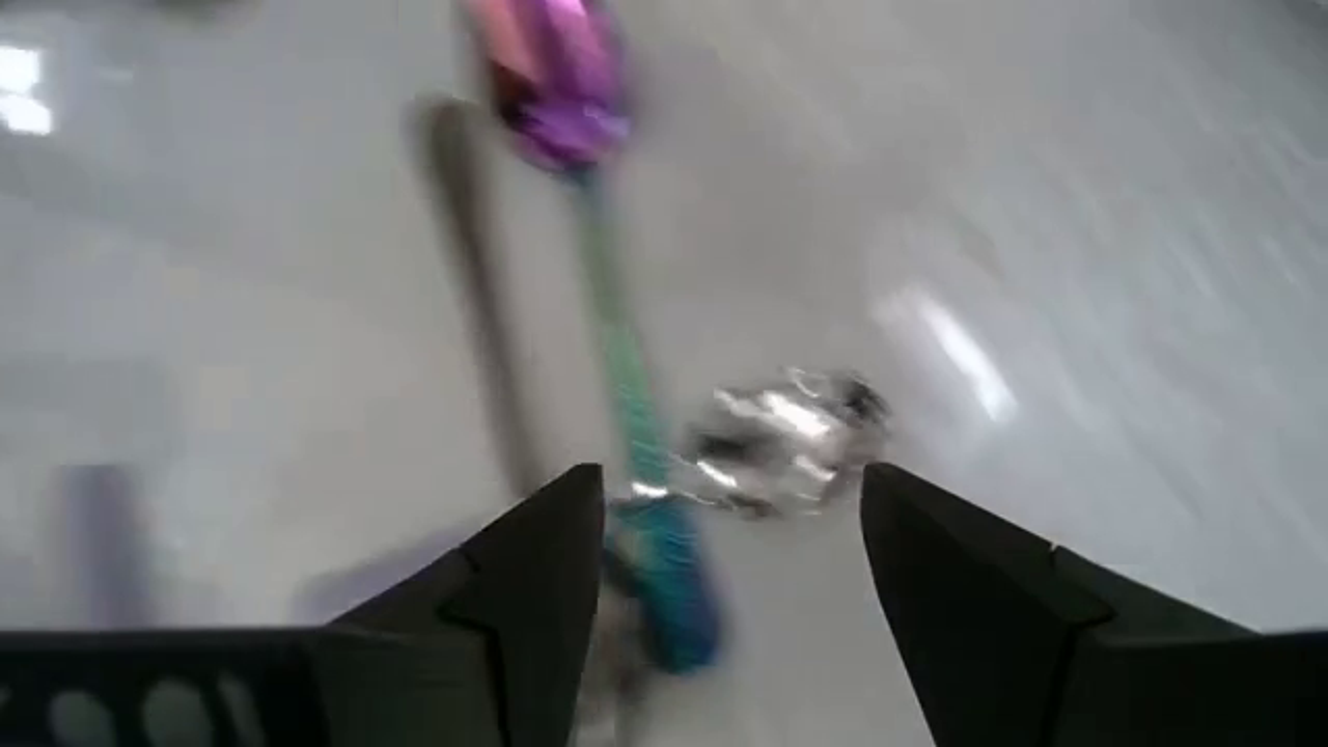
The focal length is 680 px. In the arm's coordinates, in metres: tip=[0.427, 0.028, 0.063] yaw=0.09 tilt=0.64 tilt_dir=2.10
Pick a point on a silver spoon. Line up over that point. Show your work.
Silver spoon: at (789, 449)
Going straight down, the gripper lands at: (792, 504)
Offset right in the image ≈ -0.001 m
Offset up in the image ≈ 0.014 m
Image right, in the arm's axes = (cos(yaw), sin(yaw)) = (cos(0.09), sin(0.09)) = (0.996, 0.090)
Image up, in the arm's axes = (-sin(yaw), cos(yaw)) = (-0.090, 0.996)
Move = offset right × image right + offset up × image up = -0.001 × (0.996, 0.090) + 0.014 × (-0.090, 0.996) = (-0.002, 0.014) m
Target = tip + move = (0.427, 0.028) + (-0.002, 0.014) = (0.425, 0.042) m
Distance to move = √((-0.002)² + 0.014²) = 0.014 m
Already lined up (within 0.02 m)? 0.014 < 0.02, so yes
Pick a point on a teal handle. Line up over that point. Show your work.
Teal handle: at (667, 557)
Going straight down, the gripper lands at: (792, 504)
Offset right in the image ≈ -0.032 m
Offset up in the image ≈ -0.013 m
Image right, in the arm's axes = (cos(yaw), sin(yaw)) = (cos(0.09), sin(0.09)) = (0.996, 0.090)
Image up, in the arm's axes = (-sin(yaw), cos(yaw)) = (-0.090, 0.996)
Move = offset right × image right + offset up × image up = -0.032 × (0.996, 0.090) + (-0.013) × (-0.090, 0.996) = (-0.031, -0.016) m
Target = tip + move = (0.427, 0.028) + (-0.031, -0.016) = (0.396, 0.012) m
Distance to move = √((-0.031)² + (-0.016)²) = 0.035 m
Already lined up (within 0.02 m)? 0.035 ≥ 0.02, so no
